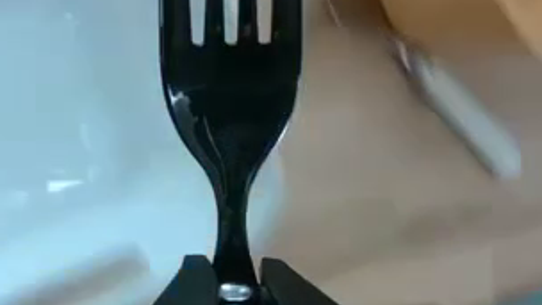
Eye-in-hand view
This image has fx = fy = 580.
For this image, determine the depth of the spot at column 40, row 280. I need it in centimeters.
About 21.0 cm
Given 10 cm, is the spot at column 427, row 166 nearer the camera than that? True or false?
False
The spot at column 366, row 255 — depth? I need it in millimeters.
About 289 mm
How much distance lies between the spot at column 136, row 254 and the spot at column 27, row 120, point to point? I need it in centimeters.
About 6.9 cm
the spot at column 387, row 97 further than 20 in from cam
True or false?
False
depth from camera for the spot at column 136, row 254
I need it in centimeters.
About 22.9 cm
